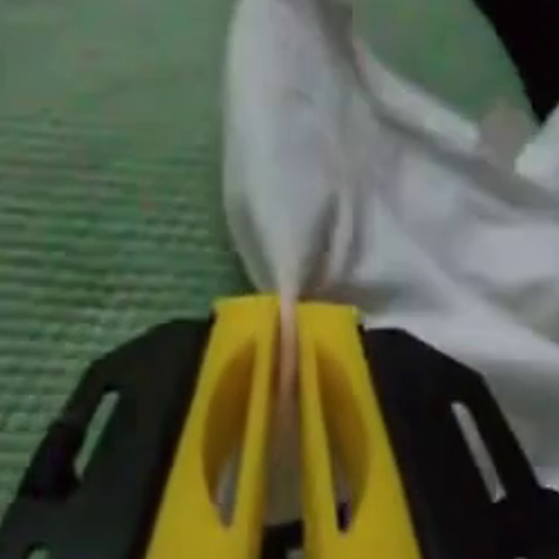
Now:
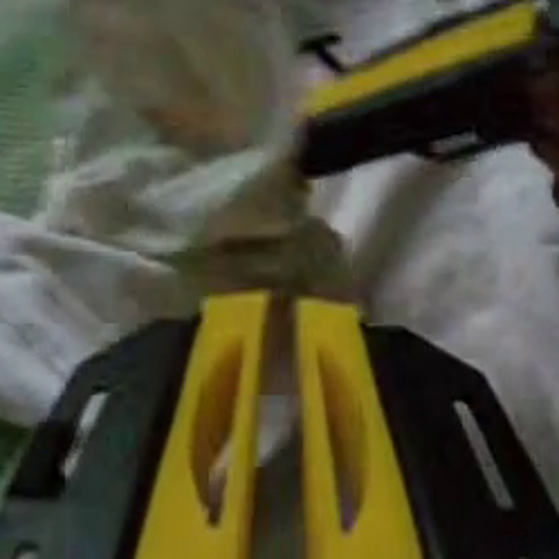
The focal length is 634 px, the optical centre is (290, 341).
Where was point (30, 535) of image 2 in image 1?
on the gripper
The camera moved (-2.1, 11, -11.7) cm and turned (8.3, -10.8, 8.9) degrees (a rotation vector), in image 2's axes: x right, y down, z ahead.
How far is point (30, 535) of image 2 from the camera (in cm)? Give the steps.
In image 1: it moves with the camera, so can't triangulate
Estimated depth ≈ 7.7 cm
